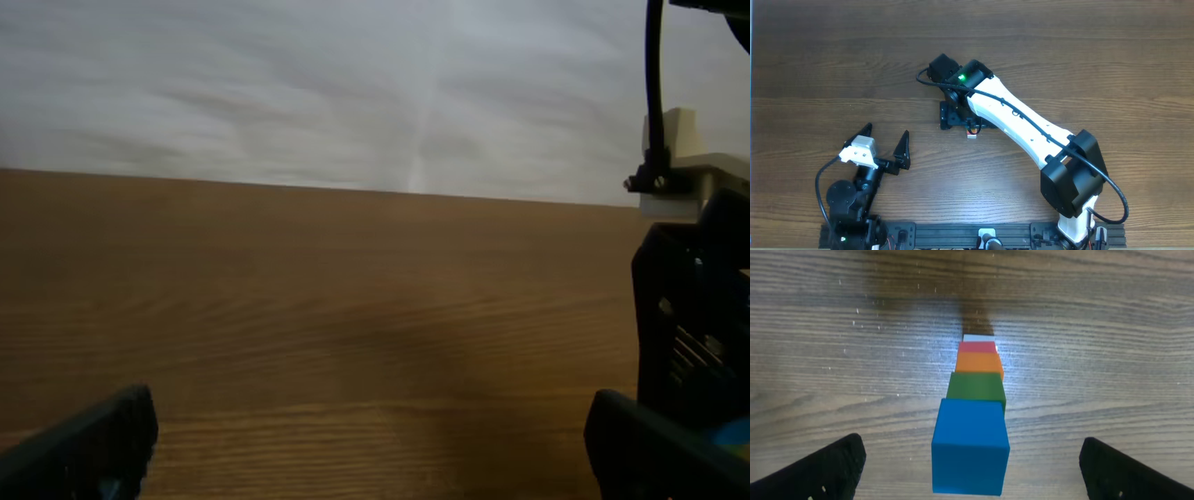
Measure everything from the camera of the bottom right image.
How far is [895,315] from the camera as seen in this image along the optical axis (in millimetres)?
182

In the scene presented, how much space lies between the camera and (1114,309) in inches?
7.03

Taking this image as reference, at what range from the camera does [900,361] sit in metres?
0.199

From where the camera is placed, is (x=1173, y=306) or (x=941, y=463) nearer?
(x=941, y=463)

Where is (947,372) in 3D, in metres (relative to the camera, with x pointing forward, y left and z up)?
(0.204, 0.020, 0.005)

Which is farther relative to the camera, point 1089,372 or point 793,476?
point 1089,372

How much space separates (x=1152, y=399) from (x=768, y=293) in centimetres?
34.3

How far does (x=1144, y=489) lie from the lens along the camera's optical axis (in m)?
0.065

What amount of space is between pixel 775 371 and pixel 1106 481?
0.851 feet

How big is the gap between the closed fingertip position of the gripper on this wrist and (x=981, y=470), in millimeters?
12

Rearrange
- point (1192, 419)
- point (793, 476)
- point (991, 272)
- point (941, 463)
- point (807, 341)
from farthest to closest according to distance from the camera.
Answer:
point (1192, 419) > point (807, 341) > point (991, 272) > point (941, 463) > point (793, 476)

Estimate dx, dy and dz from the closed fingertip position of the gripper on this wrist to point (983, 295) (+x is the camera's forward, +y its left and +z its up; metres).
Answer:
(0.075, -0.009, 0.094)

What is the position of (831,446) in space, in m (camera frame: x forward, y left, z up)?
(0.083, 0.051, -0.026)

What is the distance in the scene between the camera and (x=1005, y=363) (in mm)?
200

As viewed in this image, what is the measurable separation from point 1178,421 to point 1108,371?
10.1 cm

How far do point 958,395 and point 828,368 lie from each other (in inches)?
6.16

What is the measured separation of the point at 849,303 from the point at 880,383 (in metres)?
0.072

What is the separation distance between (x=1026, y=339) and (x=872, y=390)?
0.148 meters

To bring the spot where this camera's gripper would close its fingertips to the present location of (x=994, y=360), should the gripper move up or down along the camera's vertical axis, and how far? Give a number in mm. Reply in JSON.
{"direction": "up", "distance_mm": 40}

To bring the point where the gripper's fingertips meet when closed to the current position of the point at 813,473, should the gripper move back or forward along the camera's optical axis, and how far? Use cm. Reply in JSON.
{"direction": "back", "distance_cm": 2.9}

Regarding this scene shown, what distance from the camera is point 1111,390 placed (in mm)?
211

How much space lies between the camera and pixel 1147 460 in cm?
25.0

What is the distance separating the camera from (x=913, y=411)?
0.730 ft

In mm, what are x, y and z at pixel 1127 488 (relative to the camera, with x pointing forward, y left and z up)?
(70, -49, -35)

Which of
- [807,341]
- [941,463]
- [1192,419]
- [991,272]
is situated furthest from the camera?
[1192,419]

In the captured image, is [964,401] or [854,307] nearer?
[964,401]

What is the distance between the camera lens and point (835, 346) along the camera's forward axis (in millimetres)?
193
